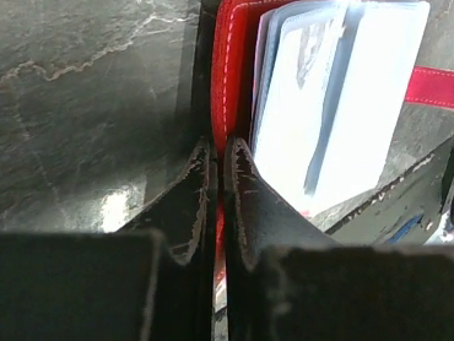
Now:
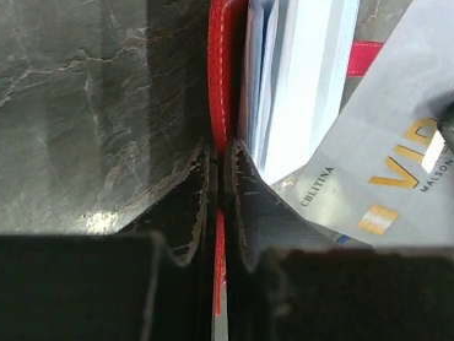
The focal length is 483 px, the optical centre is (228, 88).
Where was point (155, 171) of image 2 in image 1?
hidden
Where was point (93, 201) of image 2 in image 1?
hidden
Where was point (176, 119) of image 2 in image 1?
hidden
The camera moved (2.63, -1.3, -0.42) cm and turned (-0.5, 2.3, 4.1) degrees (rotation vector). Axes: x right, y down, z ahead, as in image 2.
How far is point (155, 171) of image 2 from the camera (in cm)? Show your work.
In image 1: hidden, so can't triangulate
Estimated depth ≈ 17.5 cm
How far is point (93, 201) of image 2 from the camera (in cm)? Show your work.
In image 1: hidden, so can't triangulate
Estimated depth ≈ 15.5 cm
